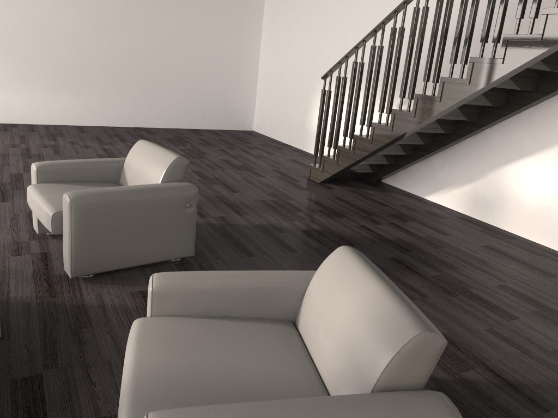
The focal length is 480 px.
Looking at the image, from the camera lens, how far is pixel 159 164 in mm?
3287

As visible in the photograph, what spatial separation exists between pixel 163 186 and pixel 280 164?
382 centimetres

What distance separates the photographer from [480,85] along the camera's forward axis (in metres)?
3.88

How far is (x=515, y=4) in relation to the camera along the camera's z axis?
4.66 m

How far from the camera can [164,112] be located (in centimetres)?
888

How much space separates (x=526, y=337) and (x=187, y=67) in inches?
295

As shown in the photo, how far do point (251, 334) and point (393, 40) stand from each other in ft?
12.5

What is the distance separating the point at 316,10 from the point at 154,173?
5.37 m

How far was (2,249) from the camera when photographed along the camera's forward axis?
321 cm

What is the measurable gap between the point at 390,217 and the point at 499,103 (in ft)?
4.93

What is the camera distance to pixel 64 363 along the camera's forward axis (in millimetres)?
2141

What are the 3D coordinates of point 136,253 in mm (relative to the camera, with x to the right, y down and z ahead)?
(-902, 399, 3056)

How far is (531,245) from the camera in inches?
176

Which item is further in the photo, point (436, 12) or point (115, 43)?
point (115, 43)

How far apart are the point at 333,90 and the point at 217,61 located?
280 centimetres

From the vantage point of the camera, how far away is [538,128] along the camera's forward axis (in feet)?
14.8

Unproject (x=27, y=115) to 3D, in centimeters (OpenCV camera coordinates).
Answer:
(-409, -121, 785)

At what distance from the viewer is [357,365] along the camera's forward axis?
4.73 feet

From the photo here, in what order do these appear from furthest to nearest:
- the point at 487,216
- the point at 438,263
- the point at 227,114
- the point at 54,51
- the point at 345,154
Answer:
the point at 227,114 → the point at 54,51 → the point at 345,154 → the point at 487,216 → the point at 438,263

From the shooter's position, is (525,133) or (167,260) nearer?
(167,260)

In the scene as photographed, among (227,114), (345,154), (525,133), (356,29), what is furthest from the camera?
(227,114)

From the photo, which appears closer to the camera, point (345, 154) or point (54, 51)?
point (345, 154)

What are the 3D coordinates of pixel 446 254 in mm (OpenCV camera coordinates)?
(1381, 531, 3993)
